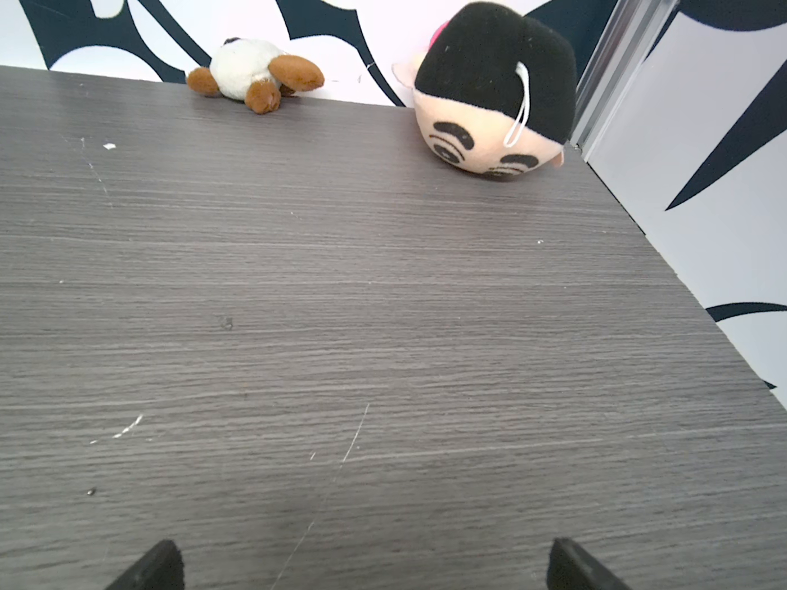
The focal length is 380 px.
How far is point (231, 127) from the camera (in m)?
0.306
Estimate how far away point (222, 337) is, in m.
0.187
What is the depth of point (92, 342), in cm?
17.5
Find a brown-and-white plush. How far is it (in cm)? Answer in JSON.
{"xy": [251, 73], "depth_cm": 30.7}
